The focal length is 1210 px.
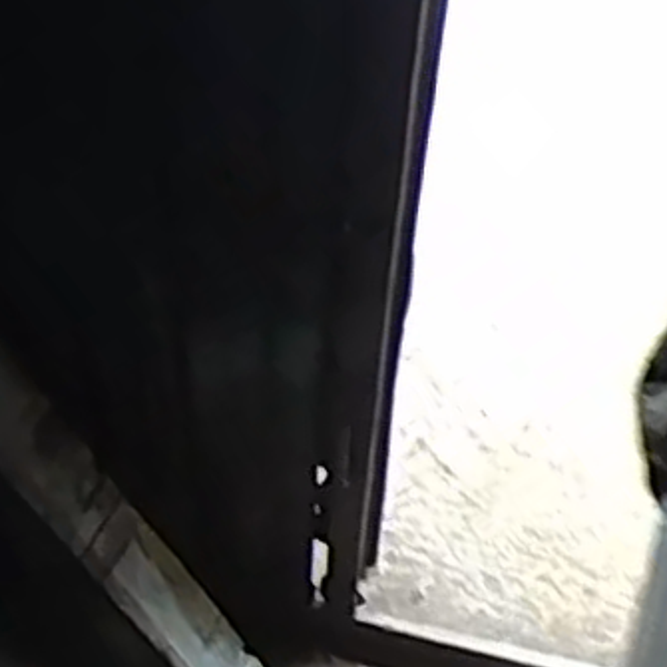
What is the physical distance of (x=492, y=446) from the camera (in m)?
1.115

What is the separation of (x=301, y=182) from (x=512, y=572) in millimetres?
533

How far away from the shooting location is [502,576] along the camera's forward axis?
40.12 inches

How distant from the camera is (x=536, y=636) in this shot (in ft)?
3.214

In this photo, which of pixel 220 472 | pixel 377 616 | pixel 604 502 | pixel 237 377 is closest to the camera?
pixel 237 377

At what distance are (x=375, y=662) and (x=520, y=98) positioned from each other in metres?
0.500

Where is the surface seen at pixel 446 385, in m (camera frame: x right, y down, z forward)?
(0.107, 0.050, 1.161)

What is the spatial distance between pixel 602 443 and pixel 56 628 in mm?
534

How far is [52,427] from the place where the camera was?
26.91 inches

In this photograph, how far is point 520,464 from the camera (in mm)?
1102

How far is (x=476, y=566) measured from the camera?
102.4 cm

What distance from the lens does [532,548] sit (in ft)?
3.417

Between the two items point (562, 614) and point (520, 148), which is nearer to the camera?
point (562, 614)

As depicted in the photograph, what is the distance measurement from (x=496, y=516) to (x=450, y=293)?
8.36 inches

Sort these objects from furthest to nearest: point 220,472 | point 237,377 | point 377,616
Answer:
1. point 377,616
2. point 220,472
3. point 237,377

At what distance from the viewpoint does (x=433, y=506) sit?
1063 millimetres

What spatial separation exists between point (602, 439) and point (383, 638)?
31.3 cm

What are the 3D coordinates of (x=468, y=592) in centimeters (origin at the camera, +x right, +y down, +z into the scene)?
(11.1, 21.4, 100.5)

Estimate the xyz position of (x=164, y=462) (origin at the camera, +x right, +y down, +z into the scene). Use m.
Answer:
(-0.115, 0.088, 0.812)

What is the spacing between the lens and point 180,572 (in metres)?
0.766

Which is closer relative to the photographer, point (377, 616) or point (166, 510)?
point (166, 510)

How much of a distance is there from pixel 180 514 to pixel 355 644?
19.2 centimetres

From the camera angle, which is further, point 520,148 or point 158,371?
point 520,148
